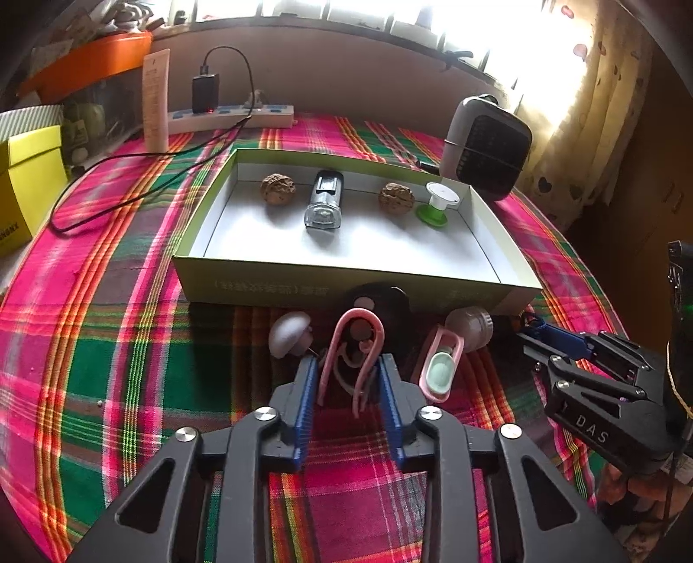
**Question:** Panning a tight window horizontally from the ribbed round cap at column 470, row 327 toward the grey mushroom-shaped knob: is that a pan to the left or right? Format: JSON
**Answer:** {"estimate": "left"}

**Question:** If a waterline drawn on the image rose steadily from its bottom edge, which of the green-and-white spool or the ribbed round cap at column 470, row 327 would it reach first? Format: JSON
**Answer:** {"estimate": "the ribbed round cap"}

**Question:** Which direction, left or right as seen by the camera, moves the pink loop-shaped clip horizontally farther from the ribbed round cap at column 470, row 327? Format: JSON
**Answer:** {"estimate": "left"}

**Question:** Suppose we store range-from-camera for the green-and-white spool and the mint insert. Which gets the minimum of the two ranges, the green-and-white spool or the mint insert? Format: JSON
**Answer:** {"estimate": "the mint insert"}

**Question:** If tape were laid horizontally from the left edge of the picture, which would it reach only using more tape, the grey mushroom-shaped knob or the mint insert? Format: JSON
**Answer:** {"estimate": "the mint insert"}

